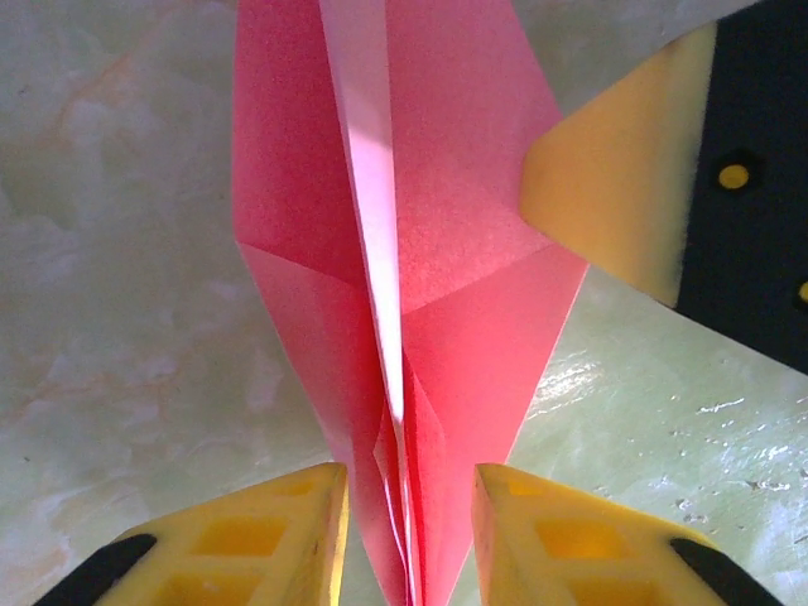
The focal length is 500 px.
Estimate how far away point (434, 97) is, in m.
0.121
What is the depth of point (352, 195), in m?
0.118
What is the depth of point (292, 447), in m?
0.125
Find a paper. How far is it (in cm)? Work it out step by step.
Position in the image: (388, 119)
Edge pixels: (265, 303), (571, 303)
Size in pixels = 571 - 265 = 306 px
Actual size ≈ 8.0 cm
Distance from the camera = focal length * actual size / size in pixels = 500 * 8.0 / 306 = 13.1 cm
